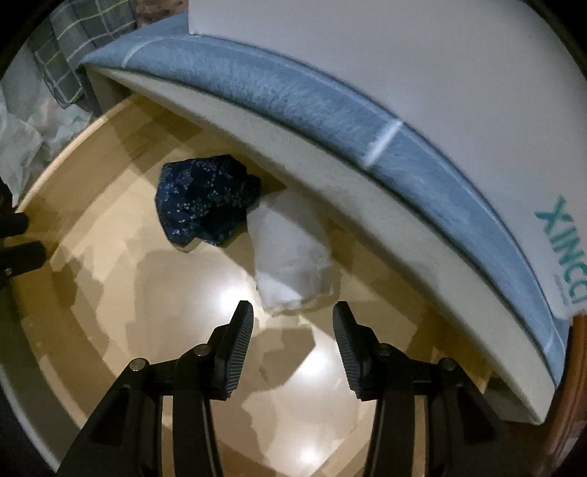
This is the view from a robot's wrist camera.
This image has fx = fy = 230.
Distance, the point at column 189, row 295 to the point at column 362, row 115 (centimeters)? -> 17.3 centimeters
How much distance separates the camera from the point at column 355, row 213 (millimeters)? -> 56 millimeters
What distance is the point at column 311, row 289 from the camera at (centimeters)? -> 15.1 centimeters
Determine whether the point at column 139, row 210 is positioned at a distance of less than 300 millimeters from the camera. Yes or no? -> yes
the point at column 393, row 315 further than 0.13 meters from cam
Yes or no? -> yes
